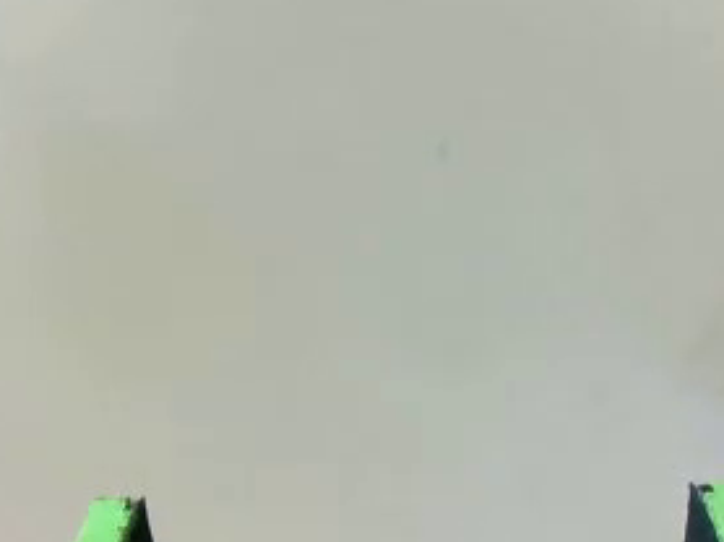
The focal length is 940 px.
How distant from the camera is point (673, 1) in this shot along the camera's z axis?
36.7 cm

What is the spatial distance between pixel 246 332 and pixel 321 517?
0.270 ft

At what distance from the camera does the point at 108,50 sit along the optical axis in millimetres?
477

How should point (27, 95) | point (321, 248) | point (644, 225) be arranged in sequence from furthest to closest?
point (27, 95) → point (321, 248) → point (644, 225)

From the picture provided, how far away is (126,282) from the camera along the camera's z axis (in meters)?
0.400

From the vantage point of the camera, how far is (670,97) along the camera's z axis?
1.136ft

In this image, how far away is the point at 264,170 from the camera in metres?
0.400

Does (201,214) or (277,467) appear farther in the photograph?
(201,214)

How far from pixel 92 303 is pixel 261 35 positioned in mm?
148

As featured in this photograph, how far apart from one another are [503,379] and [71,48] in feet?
1.017

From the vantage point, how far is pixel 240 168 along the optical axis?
1.328 feet

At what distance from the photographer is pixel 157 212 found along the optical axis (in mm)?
411

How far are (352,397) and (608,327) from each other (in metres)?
0.093

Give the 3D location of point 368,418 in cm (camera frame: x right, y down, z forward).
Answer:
(0.2, 5.2, 33.1)

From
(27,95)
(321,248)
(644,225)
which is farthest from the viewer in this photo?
(27,95)

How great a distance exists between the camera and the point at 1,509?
369 mm

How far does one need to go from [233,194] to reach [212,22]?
108 millimetres

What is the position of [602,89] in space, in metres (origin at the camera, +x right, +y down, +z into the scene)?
(0.094, -0.071, 0.360)

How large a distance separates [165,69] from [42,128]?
0.074 meters

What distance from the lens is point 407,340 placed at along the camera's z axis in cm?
33.9

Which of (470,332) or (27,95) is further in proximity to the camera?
(27,95)

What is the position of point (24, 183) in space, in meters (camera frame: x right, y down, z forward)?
(-0.168, -0.044, 0.453)

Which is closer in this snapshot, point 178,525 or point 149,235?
point 178,525
